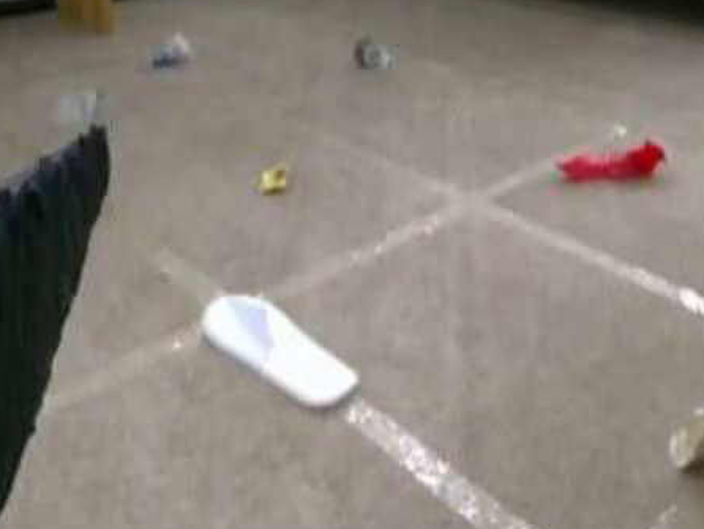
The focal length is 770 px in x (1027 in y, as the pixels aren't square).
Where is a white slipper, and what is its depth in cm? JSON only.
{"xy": [248, 329], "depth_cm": 108.8}
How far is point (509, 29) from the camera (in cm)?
272.5
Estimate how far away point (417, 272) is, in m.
1.253
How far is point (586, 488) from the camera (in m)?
0.852
